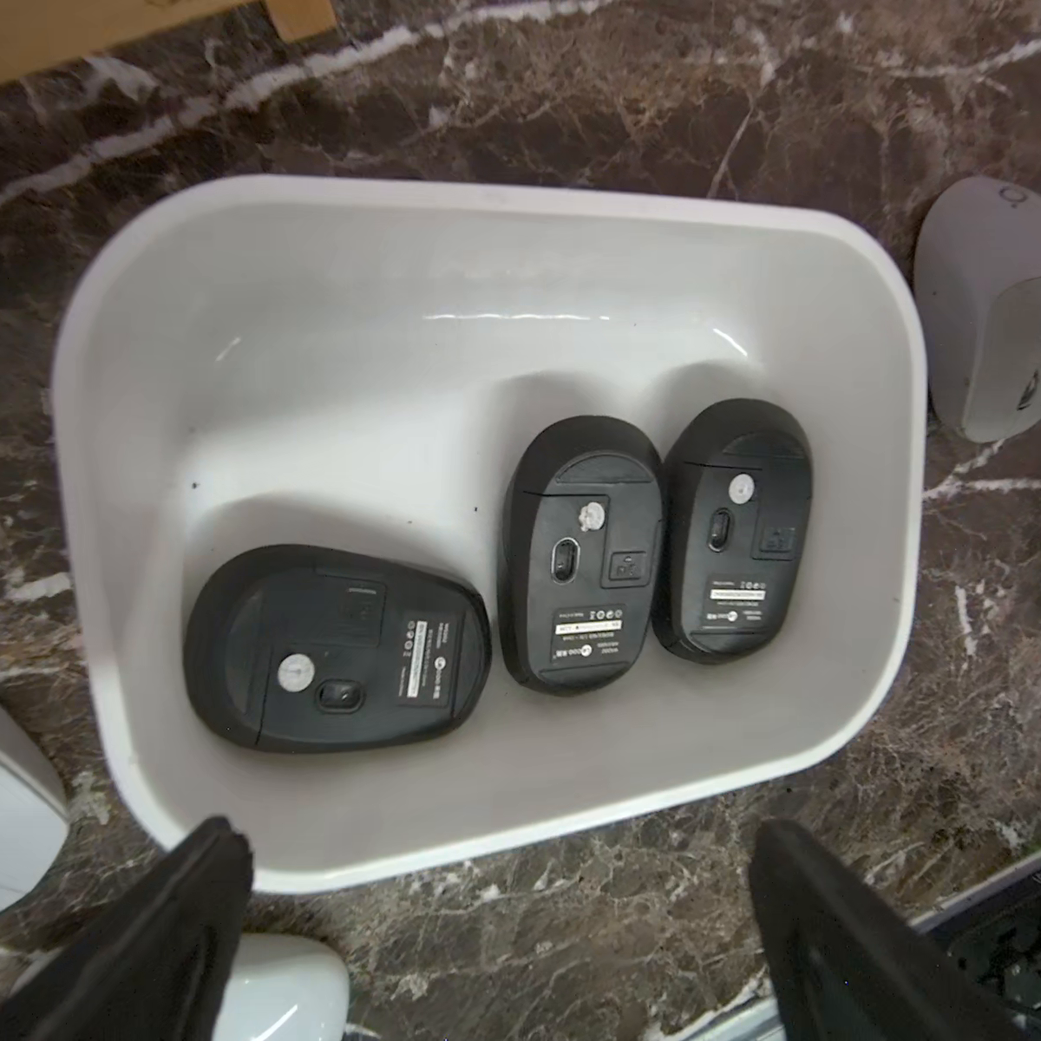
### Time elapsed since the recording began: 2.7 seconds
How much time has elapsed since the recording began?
The elapsed time since the recording began is 2.7 seconds.

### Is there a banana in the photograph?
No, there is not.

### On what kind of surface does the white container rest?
A brown marble-patterned surface.

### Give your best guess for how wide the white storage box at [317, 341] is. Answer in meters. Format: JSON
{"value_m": 0.166}

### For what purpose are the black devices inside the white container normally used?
They are normally used to move a pointer and select items on a computer screen.

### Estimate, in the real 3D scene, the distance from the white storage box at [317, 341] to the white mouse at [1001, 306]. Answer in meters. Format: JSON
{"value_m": 0.268}

